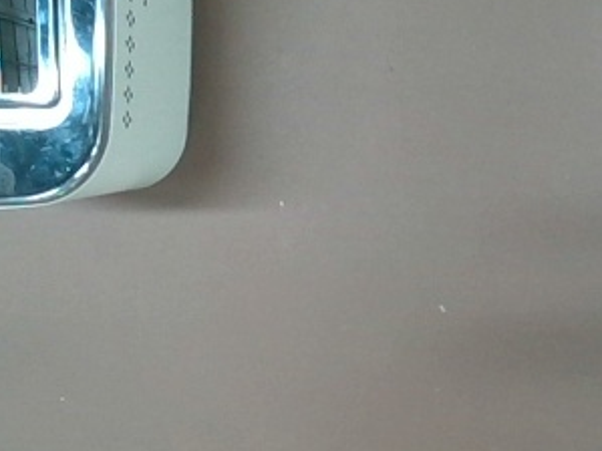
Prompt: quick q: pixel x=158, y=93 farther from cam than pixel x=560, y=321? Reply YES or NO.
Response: NO

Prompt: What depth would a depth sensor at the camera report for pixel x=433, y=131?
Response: 55.7 cm

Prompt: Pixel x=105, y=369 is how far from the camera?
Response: 60.6 cm

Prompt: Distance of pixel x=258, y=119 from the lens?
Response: 57.2 cm

